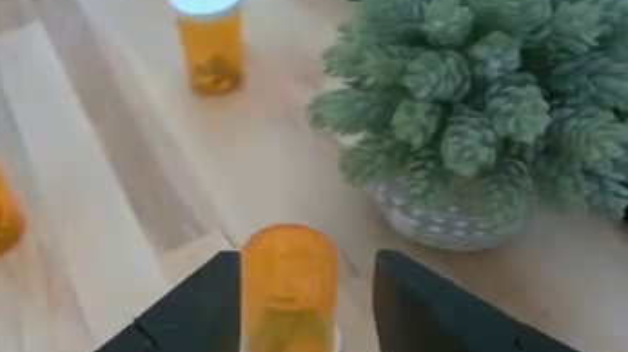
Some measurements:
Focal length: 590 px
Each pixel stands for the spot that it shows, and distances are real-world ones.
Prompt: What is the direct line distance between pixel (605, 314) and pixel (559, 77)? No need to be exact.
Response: ~12 cm

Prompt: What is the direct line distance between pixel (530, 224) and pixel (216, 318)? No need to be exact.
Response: ~28 cm

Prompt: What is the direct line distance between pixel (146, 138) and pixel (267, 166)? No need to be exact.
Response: ~8 cm

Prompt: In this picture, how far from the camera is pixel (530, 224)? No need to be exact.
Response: ~32 cm

